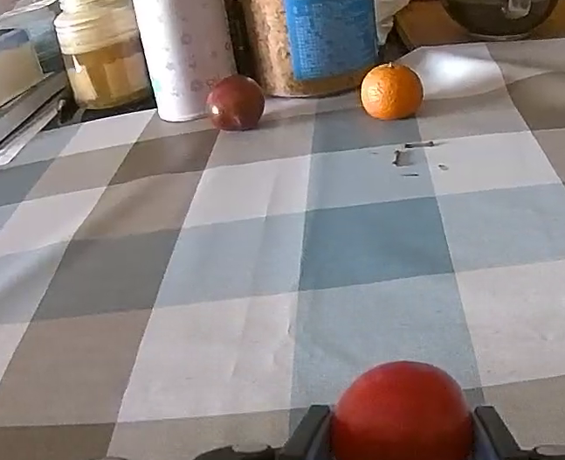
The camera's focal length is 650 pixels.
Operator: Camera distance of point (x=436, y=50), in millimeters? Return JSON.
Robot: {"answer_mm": 444}
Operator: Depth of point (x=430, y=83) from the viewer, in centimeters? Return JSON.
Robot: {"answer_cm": 42.5}
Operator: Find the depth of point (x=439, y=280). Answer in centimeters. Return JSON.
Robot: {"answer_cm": 25.3}
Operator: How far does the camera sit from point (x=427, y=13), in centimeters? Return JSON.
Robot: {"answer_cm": 53.2}
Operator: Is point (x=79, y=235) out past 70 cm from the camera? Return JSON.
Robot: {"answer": false}
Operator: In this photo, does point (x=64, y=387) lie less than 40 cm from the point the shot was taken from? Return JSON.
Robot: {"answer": true}
